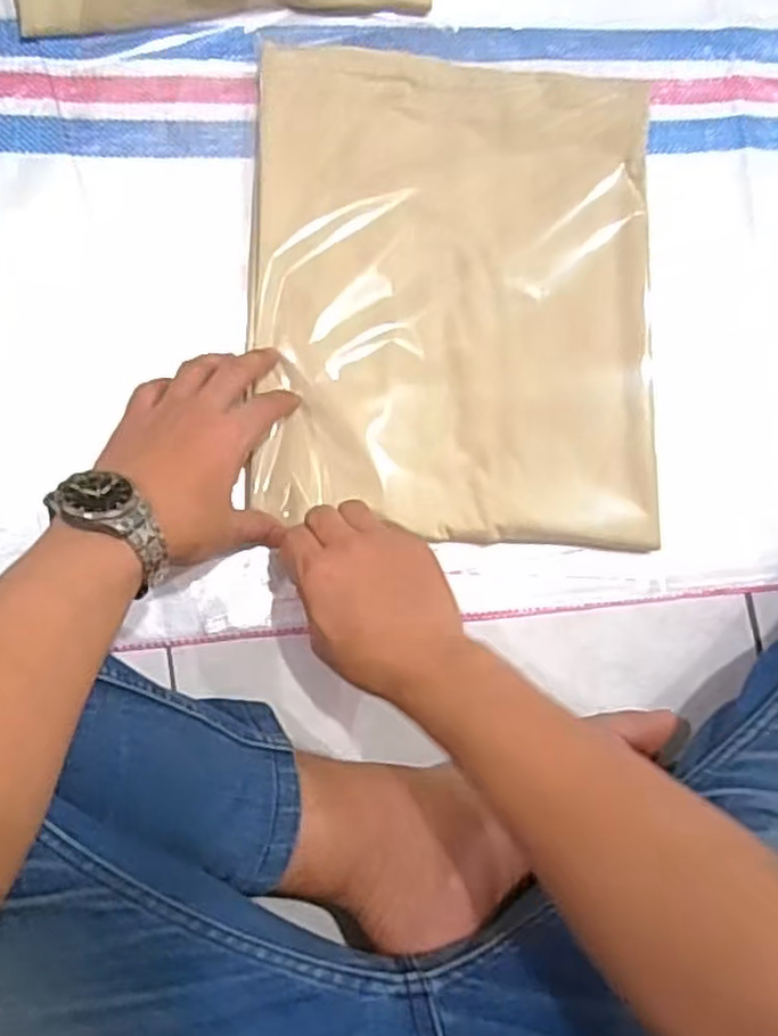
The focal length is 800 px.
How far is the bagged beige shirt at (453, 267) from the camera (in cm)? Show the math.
Opposite edges: (446, 60), (446, 543)
Real span ≈ 32.7 cm
Span in the image = 543 − 60 = 483 px
Distance from the camera = focal length × real span / span in the image = 800 × 32.7 / 483 = 54.2 cm
